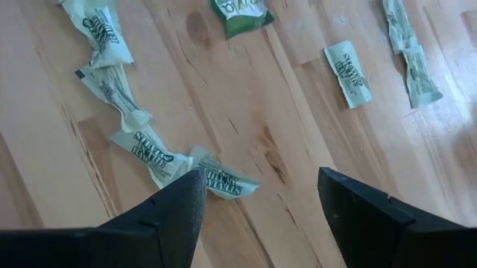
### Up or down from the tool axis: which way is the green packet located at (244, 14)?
up

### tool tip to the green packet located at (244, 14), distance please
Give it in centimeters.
15.3

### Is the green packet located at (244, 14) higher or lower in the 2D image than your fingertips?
Higher.

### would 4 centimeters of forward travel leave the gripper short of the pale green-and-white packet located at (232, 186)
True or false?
True.

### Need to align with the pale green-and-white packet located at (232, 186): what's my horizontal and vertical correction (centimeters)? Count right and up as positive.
(-1.8, -4.7)

